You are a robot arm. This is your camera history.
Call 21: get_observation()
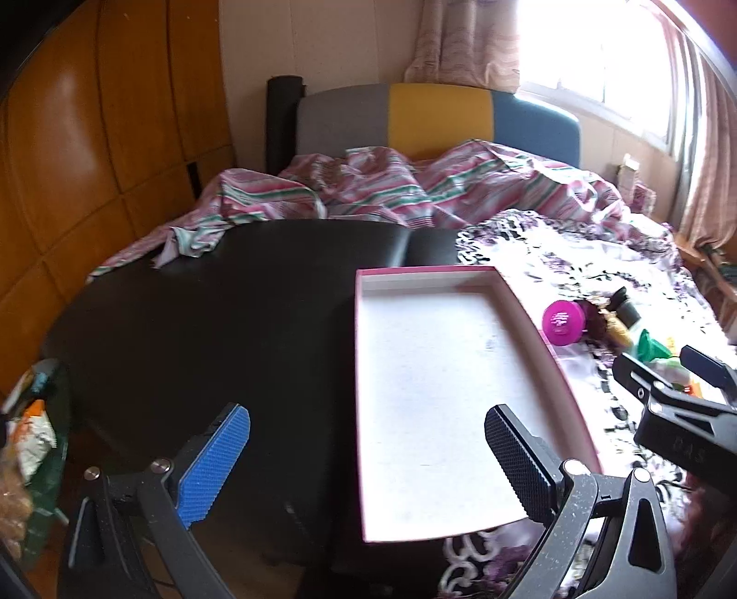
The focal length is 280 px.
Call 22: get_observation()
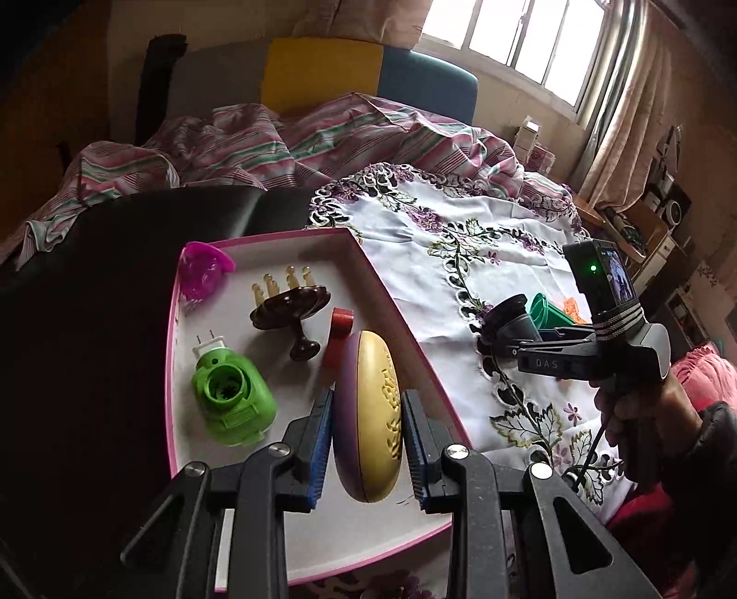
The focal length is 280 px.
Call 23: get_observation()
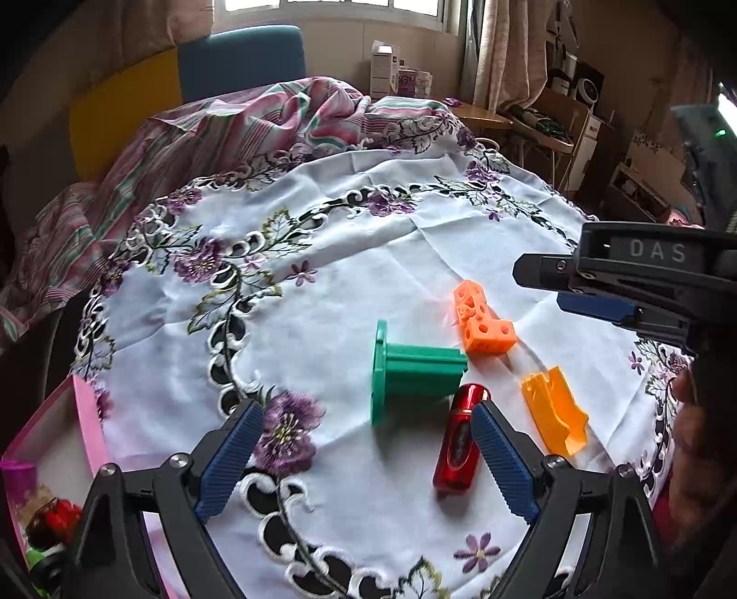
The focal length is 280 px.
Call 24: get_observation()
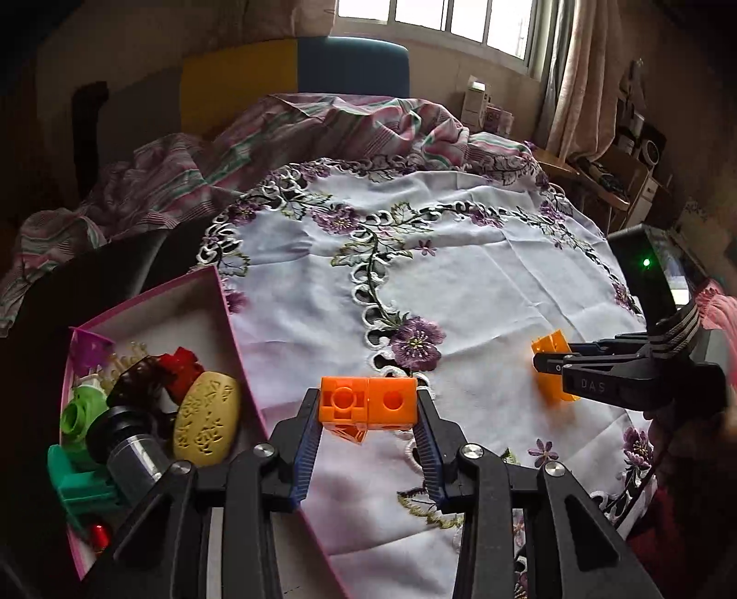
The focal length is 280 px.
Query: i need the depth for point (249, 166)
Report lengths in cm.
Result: 51.9 centimetres
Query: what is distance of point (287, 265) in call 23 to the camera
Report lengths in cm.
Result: 25.4 centimetres
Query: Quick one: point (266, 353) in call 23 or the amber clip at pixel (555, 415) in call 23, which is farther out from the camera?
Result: point (266, 353) in call 23
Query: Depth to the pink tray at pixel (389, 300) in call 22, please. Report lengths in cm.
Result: 24.7 centimetres
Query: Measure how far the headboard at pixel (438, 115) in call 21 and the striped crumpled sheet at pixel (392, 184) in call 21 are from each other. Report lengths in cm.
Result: 42.6 centimetres
